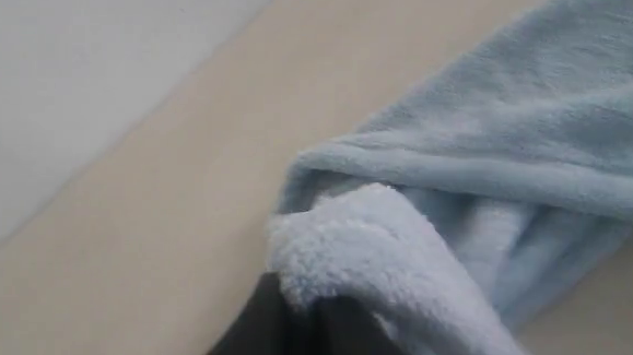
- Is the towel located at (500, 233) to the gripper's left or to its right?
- right
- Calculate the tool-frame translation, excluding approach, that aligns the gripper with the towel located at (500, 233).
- right 10.3 cm and down 4.5 cm
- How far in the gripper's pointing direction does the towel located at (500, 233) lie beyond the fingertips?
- 15.3 cm
